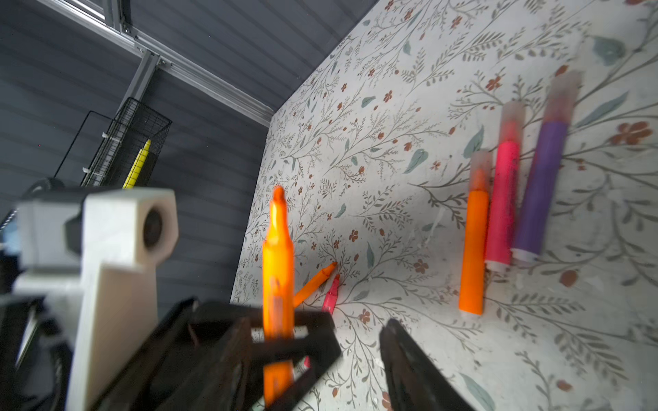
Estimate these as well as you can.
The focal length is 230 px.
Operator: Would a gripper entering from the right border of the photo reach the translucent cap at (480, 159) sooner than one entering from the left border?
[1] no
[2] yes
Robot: [2] yes
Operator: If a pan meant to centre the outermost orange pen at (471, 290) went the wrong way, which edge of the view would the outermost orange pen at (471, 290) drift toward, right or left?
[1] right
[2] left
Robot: [1] right
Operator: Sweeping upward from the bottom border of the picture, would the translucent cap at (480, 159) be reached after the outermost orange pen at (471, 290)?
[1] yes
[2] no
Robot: [1] yes
